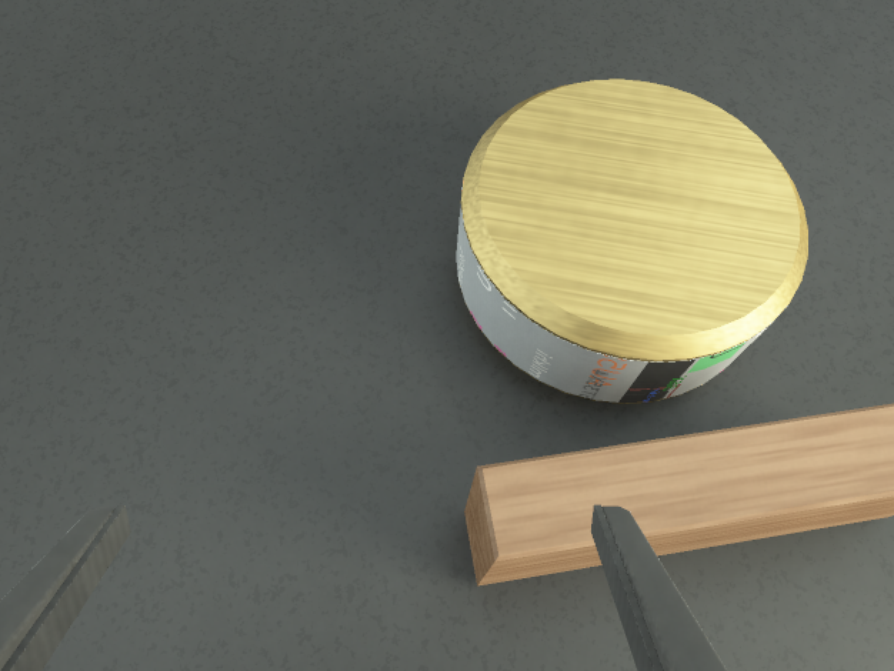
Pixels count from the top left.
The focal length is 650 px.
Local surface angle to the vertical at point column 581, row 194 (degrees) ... 90°
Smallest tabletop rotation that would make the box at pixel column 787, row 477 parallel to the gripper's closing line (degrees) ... 9°
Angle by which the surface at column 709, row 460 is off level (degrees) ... 0°
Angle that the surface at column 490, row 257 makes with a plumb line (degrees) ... 45°
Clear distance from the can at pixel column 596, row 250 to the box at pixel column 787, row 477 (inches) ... 0.7 inches
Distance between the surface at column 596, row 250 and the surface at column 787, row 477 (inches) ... 2.4 inches
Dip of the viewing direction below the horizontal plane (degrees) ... 63°
